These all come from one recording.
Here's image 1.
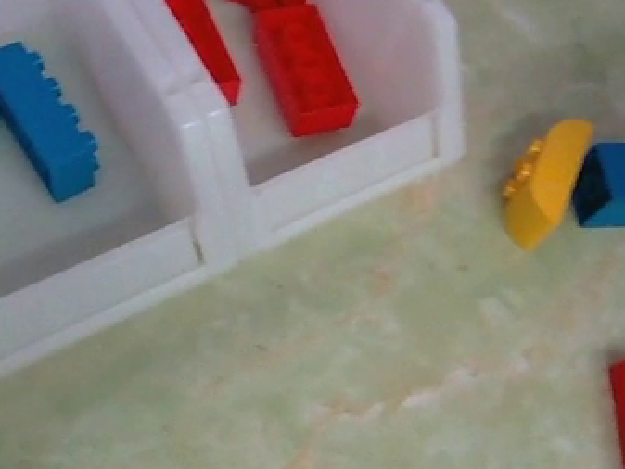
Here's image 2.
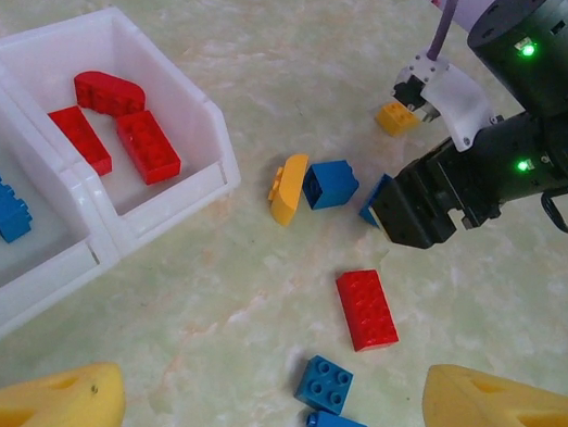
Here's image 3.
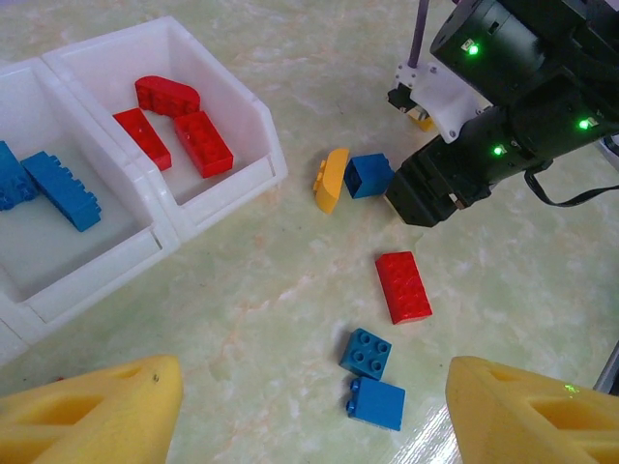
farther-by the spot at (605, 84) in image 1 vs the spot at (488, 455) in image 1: 0.11 m
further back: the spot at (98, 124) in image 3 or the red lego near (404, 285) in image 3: The red lego near (404, 285) in image 3
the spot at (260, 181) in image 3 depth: 0.35 m
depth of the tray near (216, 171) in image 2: 0.35 m
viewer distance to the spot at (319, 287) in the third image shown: 0.35 m
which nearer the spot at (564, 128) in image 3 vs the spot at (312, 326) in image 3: The spot at (564, 128) in image 3
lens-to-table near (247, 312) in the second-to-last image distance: 0.34 m
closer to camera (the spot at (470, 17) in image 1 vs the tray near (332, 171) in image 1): The tray near (332, 171) in image 1
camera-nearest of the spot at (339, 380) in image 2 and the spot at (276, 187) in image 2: The spot at (339, 380) in image 2
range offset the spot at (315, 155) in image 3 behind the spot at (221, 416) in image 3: 0.14 m
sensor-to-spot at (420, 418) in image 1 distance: 0.31 m
